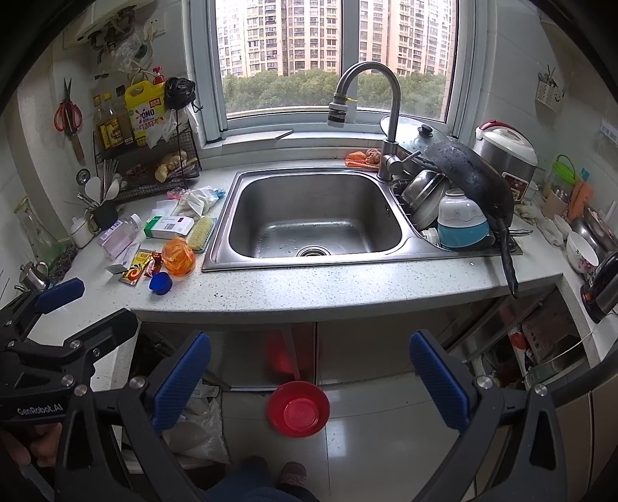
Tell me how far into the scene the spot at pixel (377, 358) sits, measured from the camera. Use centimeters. The depth is 68.2 cm.
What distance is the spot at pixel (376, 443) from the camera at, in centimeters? It's 74.8 cm away.
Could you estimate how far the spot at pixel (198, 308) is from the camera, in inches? The camera is 14.0 in from the spot at pixel (198, 308).
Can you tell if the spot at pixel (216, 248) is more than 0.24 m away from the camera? Yes
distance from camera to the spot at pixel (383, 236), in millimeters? Somewhere near 606 mm.
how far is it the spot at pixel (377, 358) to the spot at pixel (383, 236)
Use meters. 0.379 m
